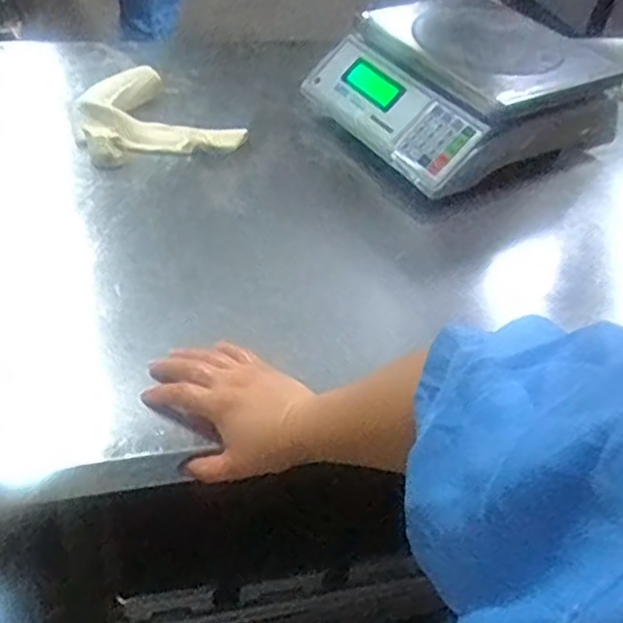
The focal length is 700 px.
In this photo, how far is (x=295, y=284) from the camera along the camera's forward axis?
729 millimetres

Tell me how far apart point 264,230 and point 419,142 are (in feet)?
0.73

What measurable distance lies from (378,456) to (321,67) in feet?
2.10

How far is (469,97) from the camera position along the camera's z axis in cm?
84.2

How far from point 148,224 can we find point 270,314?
0.595ft

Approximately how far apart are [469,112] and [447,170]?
0.227ft

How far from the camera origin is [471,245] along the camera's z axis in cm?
86.2

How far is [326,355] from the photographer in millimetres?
679

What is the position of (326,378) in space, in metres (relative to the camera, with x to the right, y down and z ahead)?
(0.013, 0.062, 0.649)

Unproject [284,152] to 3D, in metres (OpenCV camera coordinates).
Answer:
(-0.035, -0.208, 0.920)

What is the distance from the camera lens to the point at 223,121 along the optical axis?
97.0 centimetres

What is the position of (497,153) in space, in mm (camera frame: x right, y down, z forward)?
(218, -186, 853)

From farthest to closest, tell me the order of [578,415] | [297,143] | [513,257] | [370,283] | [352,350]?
[297,143]
[513,257]
[370,283]
[352,350]
[578,415]

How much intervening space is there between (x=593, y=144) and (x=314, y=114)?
1.212 ft

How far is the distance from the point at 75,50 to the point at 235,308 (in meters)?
0.61

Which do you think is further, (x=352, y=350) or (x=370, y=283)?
(x=370, y=283)

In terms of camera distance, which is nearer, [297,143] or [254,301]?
[254,301]

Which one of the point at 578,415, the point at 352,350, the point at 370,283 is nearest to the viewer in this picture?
the point at 578,415

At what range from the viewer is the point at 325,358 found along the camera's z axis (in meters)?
0.68

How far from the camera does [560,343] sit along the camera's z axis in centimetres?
32.2

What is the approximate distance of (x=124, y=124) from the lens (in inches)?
33.98

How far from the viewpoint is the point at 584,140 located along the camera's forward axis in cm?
94.9
